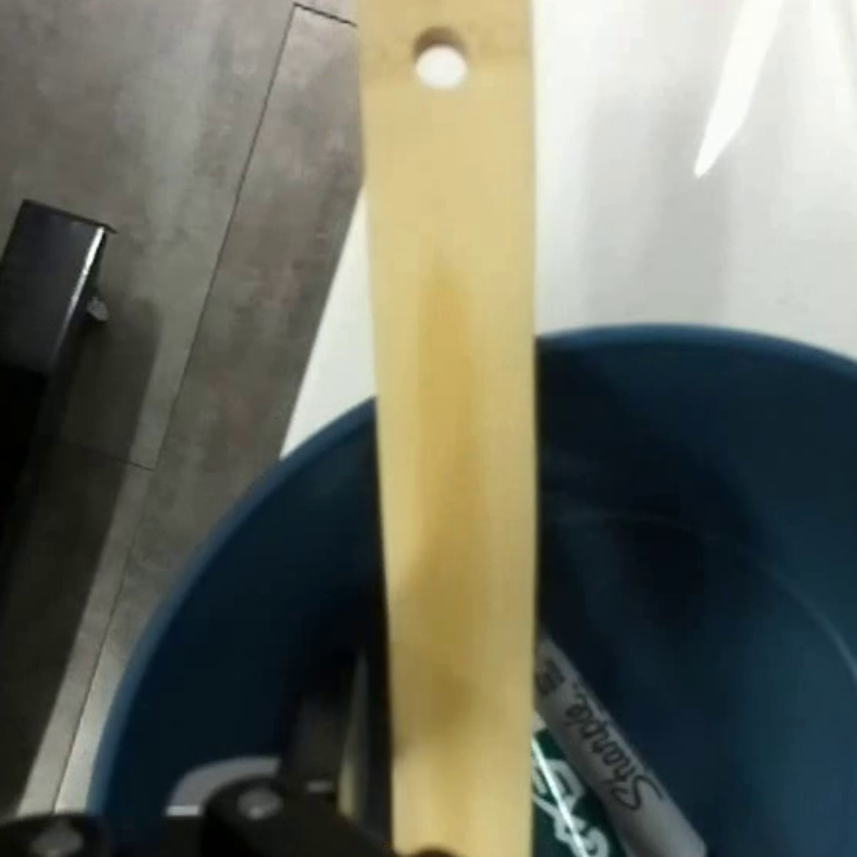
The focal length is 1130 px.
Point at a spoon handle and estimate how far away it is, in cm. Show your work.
Location: (458, 440)
Opposite edges: (376, 439), (535, 435)
Size in pixels = √((535 - 376)² + (439 - 435)²) = 159 px
Real size ≈ 2.2 cm
Distance from the camera = focal length × real size / size in pixels = 1130 × 2.2 / 159 = 15.6 cm
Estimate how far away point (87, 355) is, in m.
1.045
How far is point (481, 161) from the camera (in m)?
0.153
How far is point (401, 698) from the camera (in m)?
0.161
